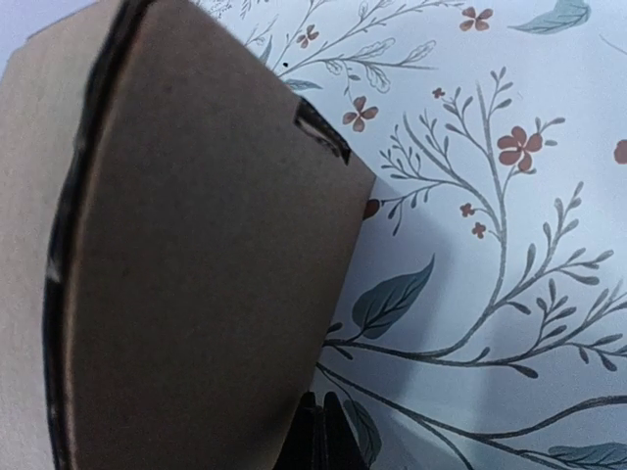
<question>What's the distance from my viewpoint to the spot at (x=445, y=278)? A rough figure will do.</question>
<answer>3 inches</answer>
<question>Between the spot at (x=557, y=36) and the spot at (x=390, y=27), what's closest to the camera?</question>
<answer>the spot at (x=557, y=36)</answer>
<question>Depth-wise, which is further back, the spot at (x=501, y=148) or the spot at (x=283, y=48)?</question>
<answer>the spot at (x=283, y=48)</answer>
